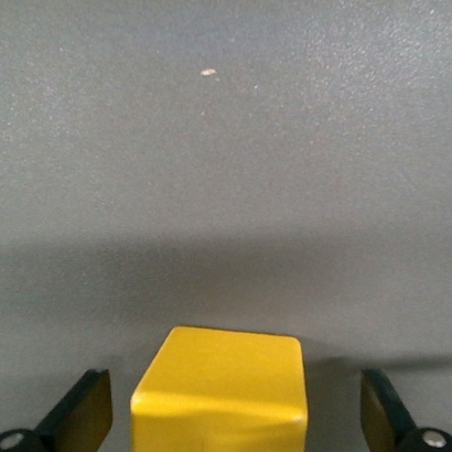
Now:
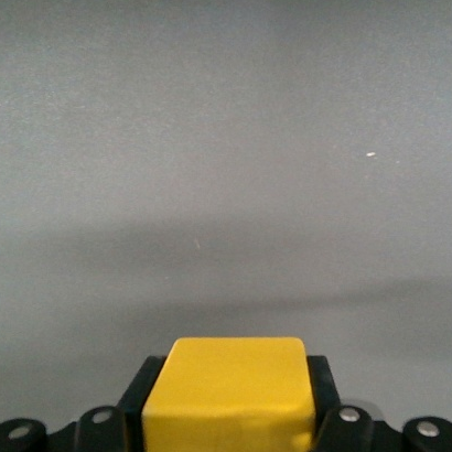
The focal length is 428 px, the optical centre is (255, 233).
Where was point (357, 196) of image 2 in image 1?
[193, 151]
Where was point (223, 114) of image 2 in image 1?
out of view
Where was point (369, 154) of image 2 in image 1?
[211, 76]
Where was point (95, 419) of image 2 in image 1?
on the gripper
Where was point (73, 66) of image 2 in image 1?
out of view
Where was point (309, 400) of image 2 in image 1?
moved
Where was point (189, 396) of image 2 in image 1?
moved
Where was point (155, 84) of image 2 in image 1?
out of view
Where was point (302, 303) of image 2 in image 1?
[110, 341]
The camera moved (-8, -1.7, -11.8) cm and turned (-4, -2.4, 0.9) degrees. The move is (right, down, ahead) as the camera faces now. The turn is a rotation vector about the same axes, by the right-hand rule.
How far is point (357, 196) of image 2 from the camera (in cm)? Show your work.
In image 1: (193, 151)
Lens distortion: small
With the camera's turn undone = (193, 151) rotated by (4, 2.4, -0.9) degrees = (209, 121)
Parallax in x = 209 − 357 = -148 px
Pixels from centre = 209 − 255 = -46 px
Depth = (focal length × move right − pixels from centre × move ahead) ÷ parallax = (428 × (-8) − (-46) × (-11.8)) ÷ (-148) = (-3424 − 542.8) ÷ (-148) = -3966.8 ÷ (-148) = 26.8 cm
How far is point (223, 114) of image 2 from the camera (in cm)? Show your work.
In image 1: out of view, so can't triangulate
Estimated depth ≈ 26.4 cm
